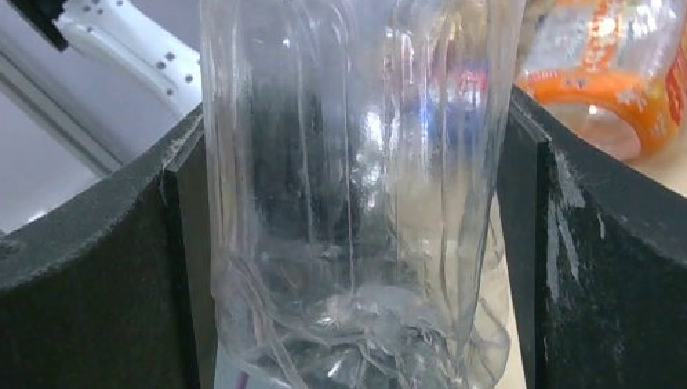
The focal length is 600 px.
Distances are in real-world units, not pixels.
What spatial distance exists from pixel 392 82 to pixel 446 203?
0.03 m

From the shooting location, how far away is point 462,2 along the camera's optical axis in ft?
0.41

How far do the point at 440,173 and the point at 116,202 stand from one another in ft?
0.22

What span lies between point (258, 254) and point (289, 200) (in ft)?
0.05

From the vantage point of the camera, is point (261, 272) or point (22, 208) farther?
point (22, 208)

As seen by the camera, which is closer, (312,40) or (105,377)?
(105,377)

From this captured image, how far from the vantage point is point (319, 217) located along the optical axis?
0.13m

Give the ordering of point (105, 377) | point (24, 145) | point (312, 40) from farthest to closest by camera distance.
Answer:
1. point (24, 145)
2. point (312, 40)
3. point (105, 377)

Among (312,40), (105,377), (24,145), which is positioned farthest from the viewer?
(24,145)

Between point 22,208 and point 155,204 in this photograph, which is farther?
point 22,208

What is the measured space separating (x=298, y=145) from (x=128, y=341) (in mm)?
53

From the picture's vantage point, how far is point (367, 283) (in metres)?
0.14

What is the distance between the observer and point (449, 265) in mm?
136

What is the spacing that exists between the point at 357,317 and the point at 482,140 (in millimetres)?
49

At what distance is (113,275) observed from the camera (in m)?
0.09

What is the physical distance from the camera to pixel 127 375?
0.09 m

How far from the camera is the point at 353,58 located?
4.81 inches

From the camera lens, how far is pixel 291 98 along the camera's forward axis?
126mm

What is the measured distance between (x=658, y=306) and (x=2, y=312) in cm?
7.4

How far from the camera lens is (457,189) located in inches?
5.27

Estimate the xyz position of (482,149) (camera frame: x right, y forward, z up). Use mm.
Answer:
(31, 134, 10)

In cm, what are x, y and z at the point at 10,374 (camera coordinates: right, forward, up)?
(-3.8, 6.9, -2.0)

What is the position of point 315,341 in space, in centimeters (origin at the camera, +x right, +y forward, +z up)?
(-0.6, 13.8, -3.3)
